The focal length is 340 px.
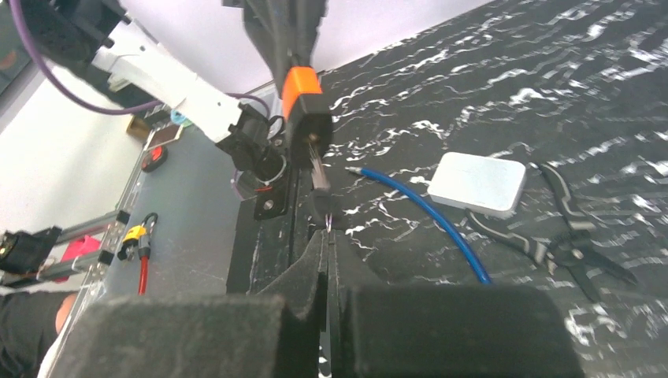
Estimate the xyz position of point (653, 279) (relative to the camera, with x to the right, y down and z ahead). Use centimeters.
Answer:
(29.8, 8.1, 31.6)

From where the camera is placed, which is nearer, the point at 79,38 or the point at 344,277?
the point at 344,277

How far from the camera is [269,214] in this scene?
610 millimetres

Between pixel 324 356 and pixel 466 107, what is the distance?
52.6 cm

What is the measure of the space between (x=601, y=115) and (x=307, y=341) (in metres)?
0.51

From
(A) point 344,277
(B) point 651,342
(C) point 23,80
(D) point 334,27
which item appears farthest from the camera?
(C) point 23,80

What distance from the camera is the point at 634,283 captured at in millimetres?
318

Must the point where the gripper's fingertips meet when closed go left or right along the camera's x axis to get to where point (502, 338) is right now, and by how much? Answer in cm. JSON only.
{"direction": "right", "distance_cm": 2.3}

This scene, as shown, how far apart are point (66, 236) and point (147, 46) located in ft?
2.42

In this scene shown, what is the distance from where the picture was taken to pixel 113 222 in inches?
33.29

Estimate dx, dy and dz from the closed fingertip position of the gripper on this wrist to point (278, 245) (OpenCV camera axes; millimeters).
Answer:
(-85, 70, 417)

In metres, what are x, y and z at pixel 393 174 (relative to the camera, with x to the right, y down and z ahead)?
(0.090, -0.028, 0.525)

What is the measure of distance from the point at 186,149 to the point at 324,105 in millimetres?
820

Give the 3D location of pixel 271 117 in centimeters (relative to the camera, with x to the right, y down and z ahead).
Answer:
(-14.1, -16.7, 76.4)

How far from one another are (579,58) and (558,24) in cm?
8.9

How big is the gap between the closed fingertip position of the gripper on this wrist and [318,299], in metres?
0.08

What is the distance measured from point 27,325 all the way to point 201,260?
0.55m

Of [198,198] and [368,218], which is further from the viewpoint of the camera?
[198,198]

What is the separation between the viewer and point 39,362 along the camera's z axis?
0.77 metres

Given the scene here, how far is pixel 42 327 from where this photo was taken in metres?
0.79

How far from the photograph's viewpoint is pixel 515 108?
482 millimetres

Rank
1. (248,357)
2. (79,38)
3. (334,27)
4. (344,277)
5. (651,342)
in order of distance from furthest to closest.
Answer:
(334,27) → (79,38) → (651,342) → (344,277) → (248,357)

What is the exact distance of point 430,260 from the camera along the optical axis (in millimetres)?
427

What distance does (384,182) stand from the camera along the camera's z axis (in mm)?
521

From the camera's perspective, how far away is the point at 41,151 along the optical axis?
6.246 feet

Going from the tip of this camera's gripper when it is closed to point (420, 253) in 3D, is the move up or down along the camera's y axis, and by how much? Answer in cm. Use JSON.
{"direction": "down", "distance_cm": 6.1}

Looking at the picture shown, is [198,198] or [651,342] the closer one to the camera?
[651,342]
